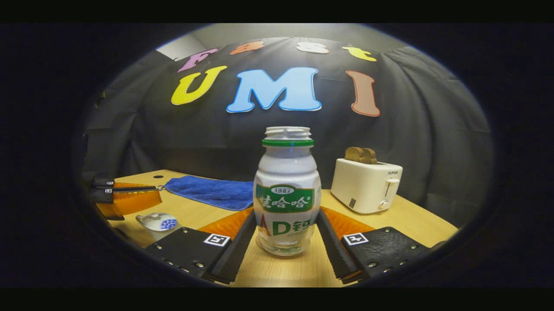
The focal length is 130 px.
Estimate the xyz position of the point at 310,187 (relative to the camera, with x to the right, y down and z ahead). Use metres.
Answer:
(0.026, 0.019, 0.101)

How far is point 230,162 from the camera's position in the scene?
20.11 inches

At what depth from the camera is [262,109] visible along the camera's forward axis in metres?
0.451

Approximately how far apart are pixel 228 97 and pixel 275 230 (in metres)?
0.561

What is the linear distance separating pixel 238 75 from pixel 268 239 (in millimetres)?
645

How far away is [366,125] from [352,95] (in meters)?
0.157

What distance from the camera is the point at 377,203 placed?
260mm

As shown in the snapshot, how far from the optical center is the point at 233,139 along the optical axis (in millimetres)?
488

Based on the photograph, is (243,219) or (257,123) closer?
(243,219)

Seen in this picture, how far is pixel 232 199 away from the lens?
12.52 inches

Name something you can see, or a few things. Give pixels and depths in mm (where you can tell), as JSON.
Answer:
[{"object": "water bottle", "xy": [285, 203]}, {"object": "white toaster", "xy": [367, 185], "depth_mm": 262}]

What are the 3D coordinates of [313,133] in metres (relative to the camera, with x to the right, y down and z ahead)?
(0.132, -0.135, 0.453)

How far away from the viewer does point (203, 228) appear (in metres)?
0.084

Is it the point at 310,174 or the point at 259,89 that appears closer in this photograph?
the point at 310,174

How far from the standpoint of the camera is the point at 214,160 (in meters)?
0.518

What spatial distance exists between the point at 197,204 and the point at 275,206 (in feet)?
0.983

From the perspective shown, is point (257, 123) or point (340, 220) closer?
point (340, 220)

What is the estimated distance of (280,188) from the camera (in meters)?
0.098
